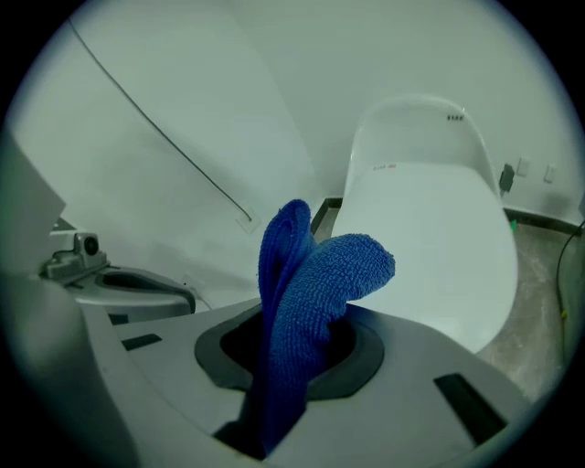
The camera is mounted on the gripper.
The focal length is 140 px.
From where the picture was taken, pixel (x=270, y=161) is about 23.9 inches away.
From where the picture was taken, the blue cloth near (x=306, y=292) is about 2.5 inches away.
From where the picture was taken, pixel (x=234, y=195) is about 19.3 inches away.
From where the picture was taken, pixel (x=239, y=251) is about 20.7 inches away.
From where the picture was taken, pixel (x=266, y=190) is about 23.9 inches away.
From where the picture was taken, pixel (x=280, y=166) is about 25.9 inches away.
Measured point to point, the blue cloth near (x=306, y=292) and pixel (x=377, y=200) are 11.9 inches apart.
